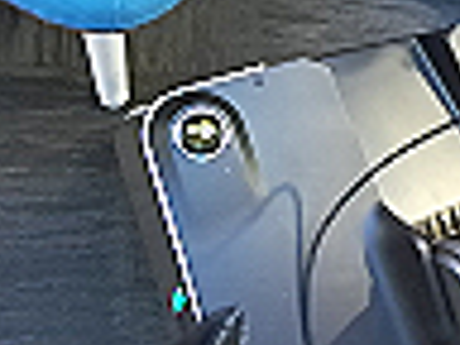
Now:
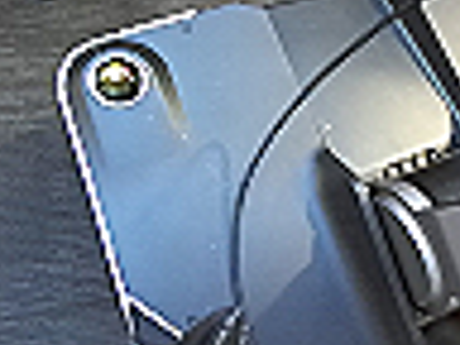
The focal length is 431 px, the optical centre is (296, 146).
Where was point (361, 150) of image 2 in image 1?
[407, 202]
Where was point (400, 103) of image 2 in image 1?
[439, 157]
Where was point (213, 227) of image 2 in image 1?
[285, 277]
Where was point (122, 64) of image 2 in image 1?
[206, 119]
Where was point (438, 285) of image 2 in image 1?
out of view
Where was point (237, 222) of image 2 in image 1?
[306, 273]
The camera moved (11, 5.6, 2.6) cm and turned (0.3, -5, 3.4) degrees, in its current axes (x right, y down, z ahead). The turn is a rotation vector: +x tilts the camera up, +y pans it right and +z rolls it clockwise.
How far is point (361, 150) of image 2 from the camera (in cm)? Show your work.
Same point in image 1: (407, 202)
Lens distortion: small
Corrected for the turn = (407, 202) rotated by (-0.3, 5, -3.4) degrees = (452, 198)
Disparity in x = 452 - 361 = 91 px
Pixels from centre = 452 - 296 = 156 px
Depth = (focal length * move right - pixels from centre * move ahead) / disparity = (431 * 11 - 156 * 2.6) / 91 = (4741 - 405.6) / 91 = 4335.4 / 91 = 47.6 cm
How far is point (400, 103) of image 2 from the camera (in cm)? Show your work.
Same point in image 1: (439, 157)
Lens distortion: small
Corrected for the turn = (439, 157) rotated by (-0.3, 5, -3.4) degrees = (483, 150)
Disparity in x = 483 - 400 = 83 px
Pixels from centre = 483 - 296 = 187 px
Depth = (focal length * move right - pixels from centre * move ahead) / disparity = (431 * 11 - 187 * 2.6) / 83 = (4741 - 486.2) / 83 = 4254.8 / 83 = 51.3 cm
